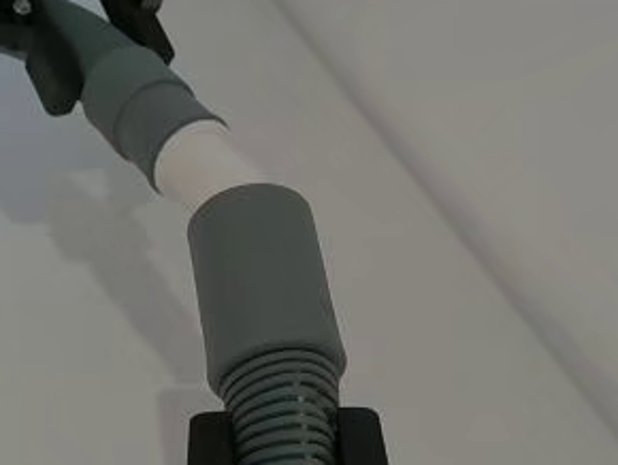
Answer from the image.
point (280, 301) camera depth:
17.8 cm.
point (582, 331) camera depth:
52.4 cm.
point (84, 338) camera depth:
37.8 cm.
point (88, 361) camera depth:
36.7 cm.
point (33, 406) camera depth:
33.8 cm.
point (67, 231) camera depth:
43.5 cm.
